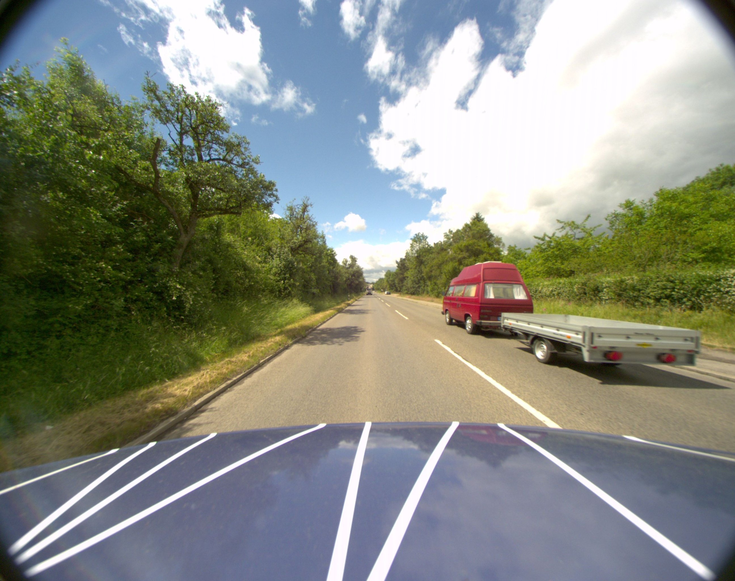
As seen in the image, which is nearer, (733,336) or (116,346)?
(116,346)

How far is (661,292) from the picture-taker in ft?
34.6

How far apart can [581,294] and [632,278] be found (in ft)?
8.42

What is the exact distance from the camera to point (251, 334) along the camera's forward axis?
376 inches

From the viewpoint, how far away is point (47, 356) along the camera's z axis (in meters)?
4.94

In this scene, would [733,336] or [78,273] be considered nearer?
[78,273]

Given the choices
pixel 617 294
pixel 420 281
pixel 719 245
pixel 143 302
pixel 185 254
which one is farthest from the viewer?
pixel 420 281

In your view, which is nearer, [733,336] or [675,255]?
[733,336]

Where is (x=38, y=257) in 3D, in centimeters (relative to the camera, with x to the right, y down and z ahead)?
(-711, -77, 557)

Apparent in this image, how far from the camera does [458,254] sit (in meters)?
33.9

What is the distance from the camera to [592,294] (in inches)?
551

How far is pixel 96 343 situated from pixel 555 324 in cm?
1069

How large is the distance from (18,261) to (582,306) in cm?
2089

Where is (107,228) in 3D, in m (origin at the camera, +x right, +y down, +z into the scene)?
(-6.98, -1.73, 6.90)

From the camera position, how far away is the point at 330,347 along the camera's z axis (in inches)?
305

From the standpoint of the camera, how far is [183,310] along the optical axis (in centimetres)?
815

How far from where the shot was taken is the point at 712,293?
9.11m

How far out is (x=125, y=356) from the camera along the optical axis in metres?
6.33

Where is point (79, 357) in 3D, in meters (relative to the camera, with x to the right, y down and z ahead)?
(-6.04, 1.33, 5.38)

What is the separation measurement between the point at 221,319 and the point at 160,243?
374cm

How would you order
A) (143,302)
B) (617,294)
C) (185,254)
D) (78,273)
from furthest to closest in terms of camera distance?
(617,294), (185,254), (143,302), (78,273)

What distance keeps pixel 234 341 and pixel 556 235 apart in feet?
74.4

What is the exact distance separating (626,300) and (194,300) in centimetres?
1835
